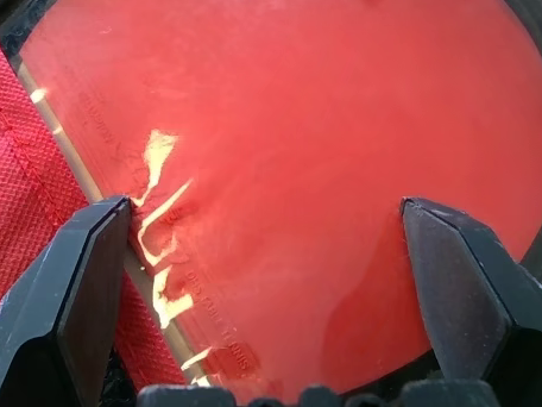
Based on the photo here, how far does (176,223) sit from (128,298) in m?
0.023

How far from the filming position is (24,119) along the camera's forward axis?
121 millimetres

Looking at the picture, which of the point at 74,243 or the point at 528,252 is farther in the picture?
the point at 528,252

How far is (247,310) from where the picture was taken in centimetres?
12.2

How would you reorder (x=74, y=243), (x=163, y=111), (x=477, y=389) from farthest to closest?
(x=163, y=111), (x=74, y=243), (x=477, y=389)

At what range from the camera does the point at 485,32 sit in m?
0.156

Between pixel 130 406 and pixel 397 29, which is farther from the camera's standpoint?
pixel 397 29

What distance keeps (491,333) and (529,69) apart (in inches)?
4.07

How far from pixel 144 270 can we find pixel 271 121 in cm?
5.5

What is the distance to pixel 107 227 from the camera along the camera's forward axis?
104mm

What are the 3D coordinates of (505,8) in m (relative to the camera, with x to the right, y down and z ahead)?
(0.078, -0.065, 0.160)

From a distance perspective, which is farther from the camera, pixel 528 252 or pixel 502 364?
pixel 528 252

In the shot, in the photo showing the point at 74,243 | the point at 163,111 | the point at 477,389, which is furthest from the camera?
the point at 163,111

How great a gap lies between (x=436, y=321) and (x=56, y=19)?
0.133 m

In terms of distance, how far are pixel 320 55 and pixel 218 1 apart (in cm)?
3.7

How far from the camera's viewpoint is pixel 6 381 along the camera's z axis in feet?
0.220

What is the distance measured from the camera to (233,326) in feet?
0.395

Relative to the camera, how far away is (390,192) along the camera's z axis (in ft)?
0.445

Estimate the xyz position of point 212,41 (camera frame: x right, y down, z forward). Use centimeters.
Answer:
(-1.8, -5.0, 14.1)

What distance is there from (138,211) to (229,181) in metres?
0.026

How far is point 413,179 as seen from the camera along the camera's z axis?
138 mm

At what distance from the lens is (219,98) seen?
136 mm

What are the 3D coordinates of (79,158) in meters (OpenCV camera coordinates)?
(-0.053, -0.012, 0.125)
